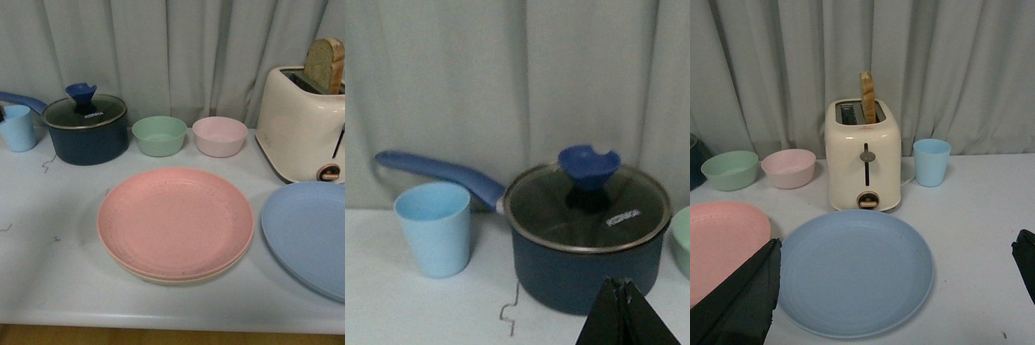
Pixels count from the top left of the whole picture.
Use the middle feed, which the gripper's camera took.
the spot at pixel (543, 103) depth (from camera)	46.5 centimetres
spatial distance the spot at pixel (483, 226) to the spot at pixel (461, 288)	11.4 centimetres
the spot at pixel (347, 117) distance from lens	50.3 centimetres
